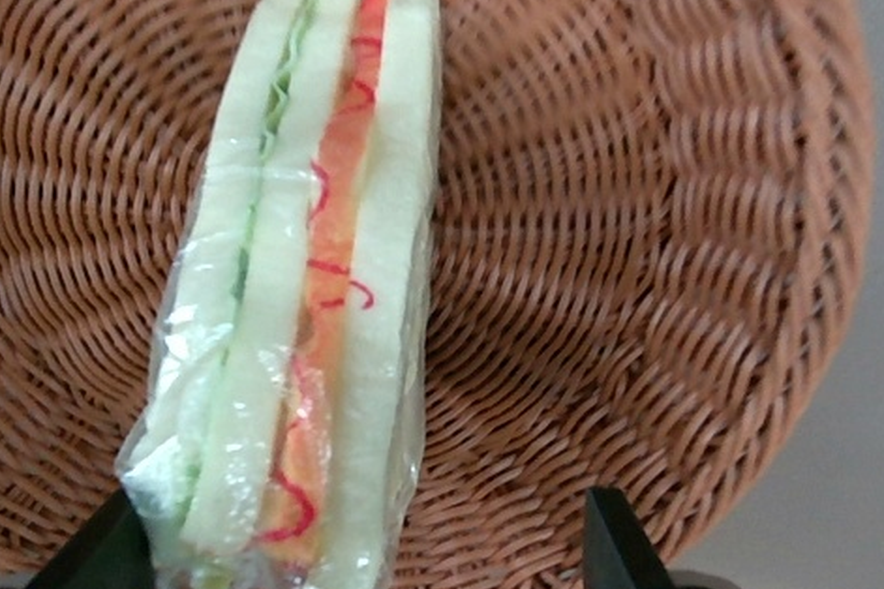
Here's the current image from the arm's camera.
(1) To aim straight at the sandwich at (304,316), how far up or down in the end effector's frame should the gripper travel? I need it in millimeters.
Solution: up by 46mm
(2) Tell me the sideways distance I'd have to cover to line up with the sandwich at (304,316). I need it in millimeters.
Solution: left by 13mm
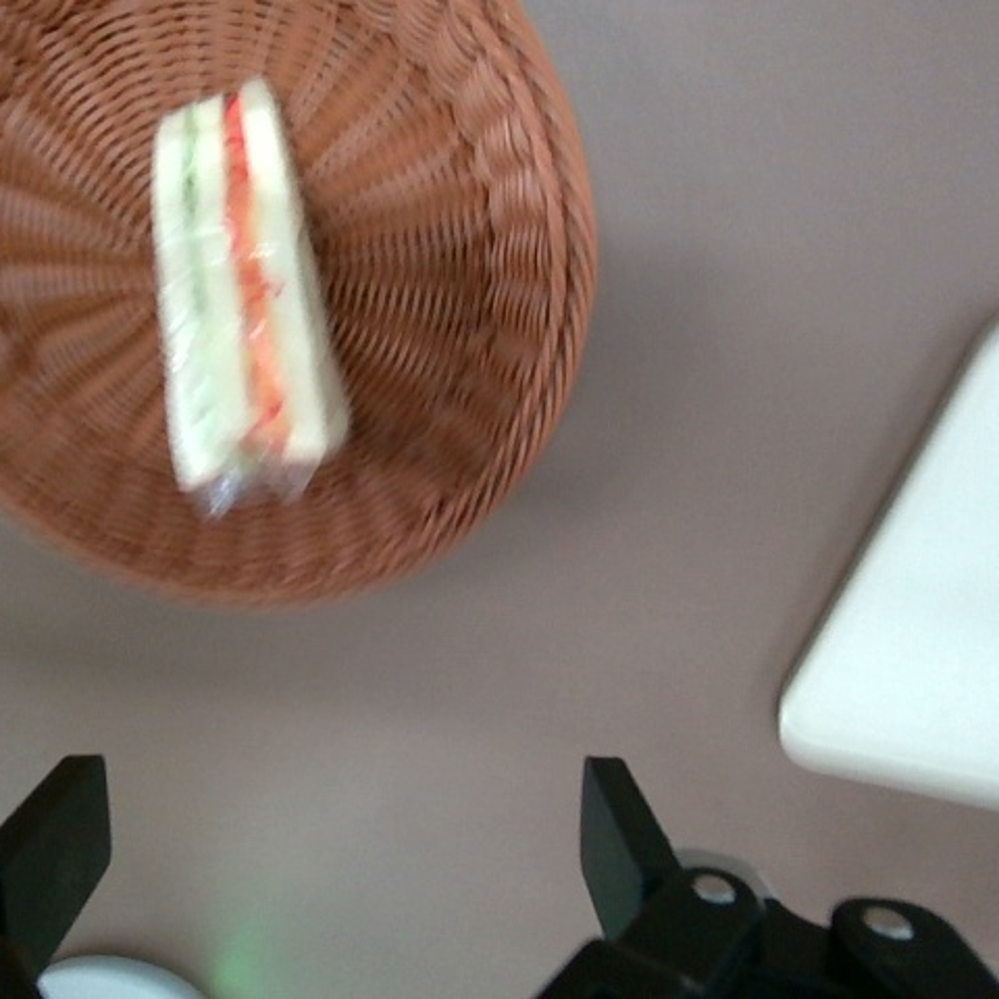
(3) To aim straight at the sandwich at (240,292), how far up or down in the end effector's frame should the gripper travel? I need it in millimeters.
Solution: up by 106mm
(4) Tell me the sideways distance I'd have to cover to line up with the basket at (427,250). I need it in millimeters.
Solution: right by 20mm
